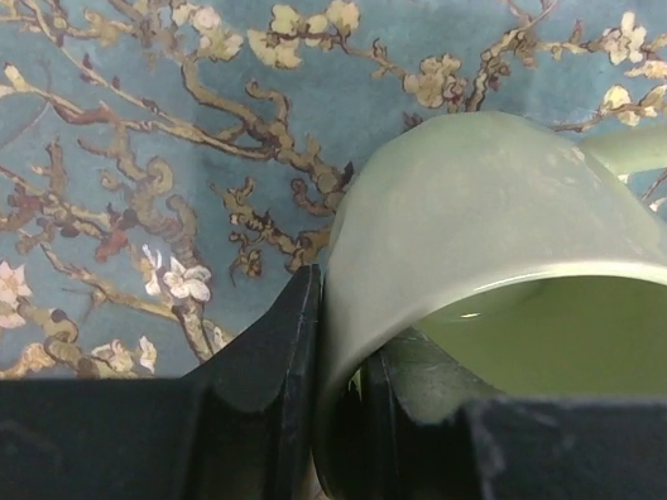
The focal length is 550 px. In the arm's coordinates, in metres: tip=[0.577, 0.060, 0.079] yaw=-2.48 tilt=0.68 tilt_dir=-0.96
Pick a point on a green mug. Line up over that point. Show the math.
Green mug: at (502, 229)
Spot straight below the gripper: (338, 286)
Gap right in the image ≈ 0.026 m
Gap up in the image ≈ 0.027 m
Image right, in the arm's axes = (cos(yaw), sin(yaw)) = (cos(-2.48), sin(-2.48)) = (-0.789, -0.614)
Image up, in the arm's axes = (-sin(yaw), cos(yaw)) = (0.614, -0.789)
Move = gap right · image right + gap up · image up = 0.026 · (-0.789, -0.614) + 0.027 · (0.614, -0.789) = (-0.004, -0.037) m
Target = tip + move = (0.577, 0.060) + (-0.004, -0.037) = (0.573, 0.023) m
Distance to move = √((-0.004)² + (-0.037)²) = 0.037 m
Lined up before the move (within 0.02 m)? 0.037 ≥ 0.02, so no
